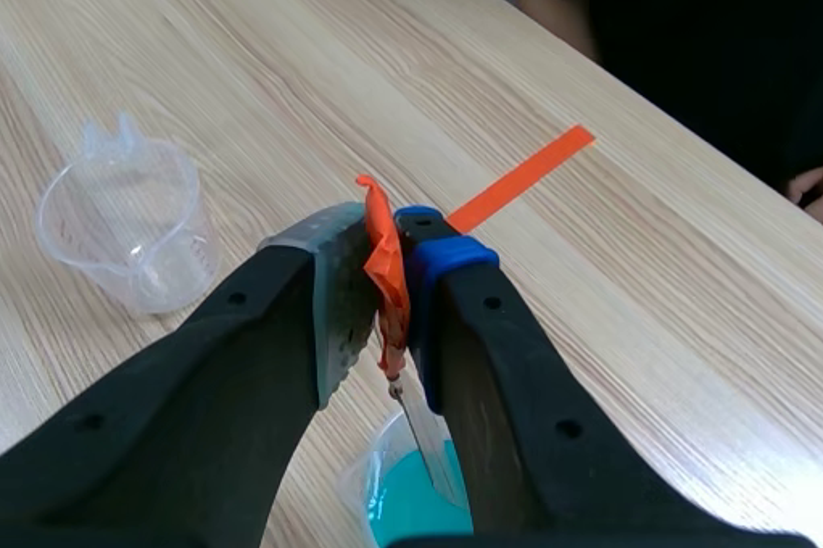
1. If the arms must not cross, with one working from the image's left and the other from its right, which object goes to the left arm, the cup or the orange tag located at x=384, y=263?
the cup
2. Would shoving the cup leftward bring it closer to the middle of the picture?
no
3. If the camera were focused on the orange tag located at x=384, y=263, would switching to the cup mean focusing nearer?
no
